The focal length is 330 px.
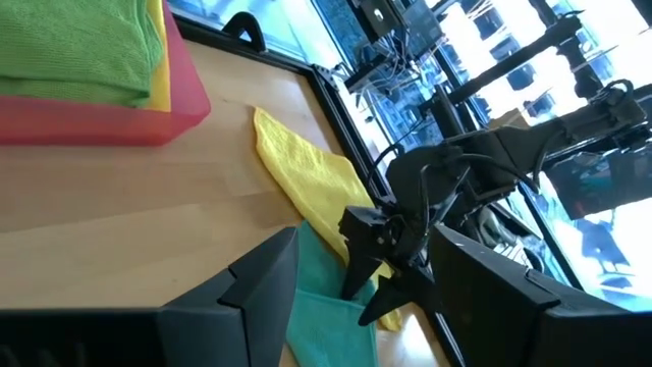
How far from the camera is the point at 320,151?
0.578 meters

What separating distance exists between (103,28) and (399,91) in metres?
3.098

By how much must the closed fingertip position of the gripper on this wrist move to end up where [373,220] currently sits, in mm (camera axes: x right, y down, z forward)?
(39, 19, 260)

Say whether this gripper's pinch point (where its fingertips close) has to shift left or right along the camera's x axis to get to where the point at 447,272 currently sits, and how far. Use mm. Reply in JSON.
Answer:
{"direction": "right", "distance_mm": 21}

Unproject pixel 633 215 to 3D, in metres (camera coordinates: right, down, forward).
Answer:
(2.306, 0.219, 2.475)

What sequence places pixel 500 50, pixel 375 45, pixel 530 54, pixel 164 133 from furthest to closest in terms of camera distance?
pixel 500 50 > pixel 375 45 > pixel 530 54 > pixel 164 133

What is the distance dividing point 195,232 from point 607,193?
1.198 m

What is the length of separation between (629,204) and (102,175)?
1.354 metres

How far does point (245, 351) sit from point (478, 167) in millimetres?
365

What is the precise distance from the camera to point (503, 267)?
0.075m

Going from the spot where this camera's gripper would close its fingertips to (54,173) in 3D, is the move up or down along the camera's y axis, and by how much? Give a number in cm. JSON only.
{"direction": "up", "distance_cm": 2.9}

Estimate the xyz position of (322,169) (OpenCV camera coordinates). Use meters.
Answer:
(-0.011, -0.029, 0.557)

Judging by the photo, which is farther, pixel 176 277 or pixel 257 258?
pixel 176 277

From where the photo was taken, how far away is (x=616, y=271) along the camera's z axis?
256.1 centimetres

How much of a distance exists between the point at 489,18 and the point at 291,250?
3682 millimetres

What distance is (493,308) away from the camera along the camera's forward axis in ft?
0.217

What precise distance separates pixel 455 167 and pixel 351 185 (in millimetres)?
285

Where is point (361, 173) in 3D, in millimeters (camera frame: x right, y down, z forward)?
(64, -26, 660)

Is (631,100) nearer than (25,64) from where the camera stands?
No

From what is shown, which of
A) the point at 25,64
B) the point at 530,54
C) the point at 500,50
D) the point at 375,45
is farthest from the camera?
the point at 500,50

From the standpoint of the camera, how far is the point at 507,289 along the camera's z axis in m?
0.065

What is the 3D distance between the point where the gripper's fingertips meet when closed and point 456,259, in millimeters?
34

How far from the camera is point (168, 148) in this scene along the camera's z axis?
0.353 metres

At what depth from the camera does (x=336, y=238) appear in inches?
18.82

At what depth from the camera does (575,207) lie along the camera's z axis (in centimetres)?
106.7

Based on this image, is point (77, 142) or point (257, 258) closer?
point (257, 258)

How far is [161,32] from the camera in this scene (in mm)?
325
